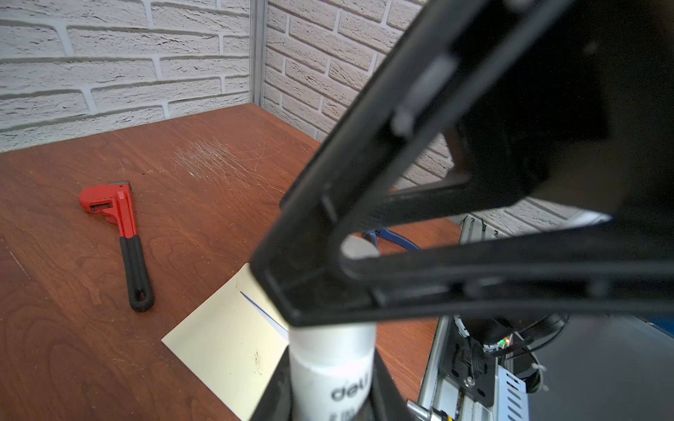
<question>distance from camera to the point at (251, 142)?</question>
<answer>About 595 millimetres from the camera.</answer>
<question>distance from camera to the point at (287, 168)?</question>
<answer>About 558 millimetres from the camera.</answer>
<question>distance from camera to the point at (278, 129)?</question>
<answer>About 680 millimetres from the camera.</answer>
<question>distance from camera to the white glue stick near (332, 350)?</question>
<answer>About 58 millimetres from the camera.</answer>
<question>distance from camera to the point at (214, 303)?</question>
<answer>About 309 millimetres from the camera.</answer>
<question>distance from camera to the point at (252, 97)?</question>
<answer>About 782 millimetres from the camera.</answer>
